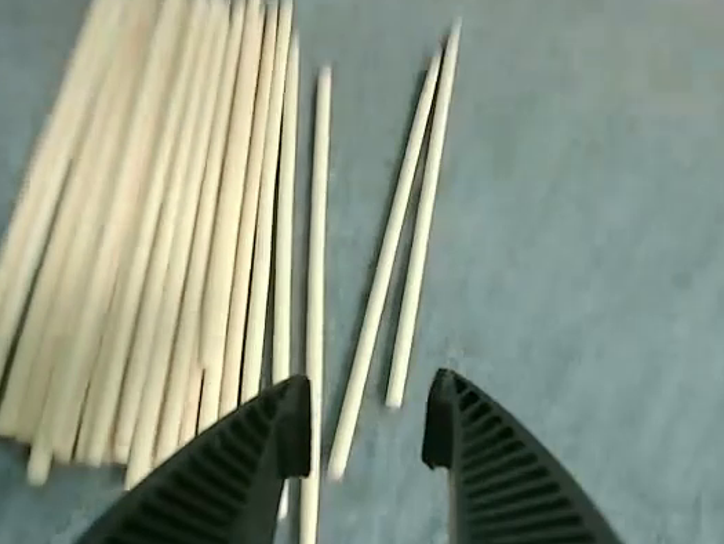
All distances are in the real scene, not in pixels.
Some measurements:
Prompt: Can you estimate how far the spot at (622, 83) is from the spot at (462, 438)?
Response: 31.4 centimeters

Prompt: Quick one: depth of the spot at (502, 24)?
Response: 34.7 centimeters

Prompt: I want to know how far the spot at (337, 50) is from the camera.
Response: 29.7 centimeters

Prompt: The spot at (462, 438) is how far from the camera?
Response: 10.6 centimeters

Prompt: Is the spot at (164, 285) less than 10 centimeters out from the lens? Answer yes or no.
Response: No

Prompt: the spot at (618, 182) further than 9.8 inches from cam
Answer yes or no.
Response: Yes

